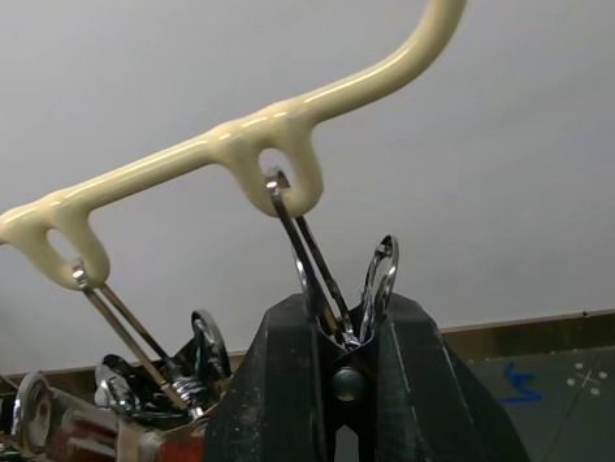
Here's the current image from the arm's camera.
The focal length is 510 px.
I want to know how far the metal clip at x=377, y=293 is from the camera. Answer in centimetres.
9.8 centimetres
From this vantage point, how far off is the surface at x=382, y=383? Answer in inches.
3.1 inches
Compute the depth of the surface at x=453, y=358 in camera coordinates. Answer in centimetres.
7.5 centimetres
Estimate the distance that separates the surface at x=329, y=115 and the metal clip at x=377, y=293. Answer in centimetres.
3.6 centimetres
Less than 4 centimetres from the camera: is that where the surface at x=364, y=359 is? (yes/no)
no
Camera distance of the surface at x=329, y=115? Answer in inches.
3.9 inches
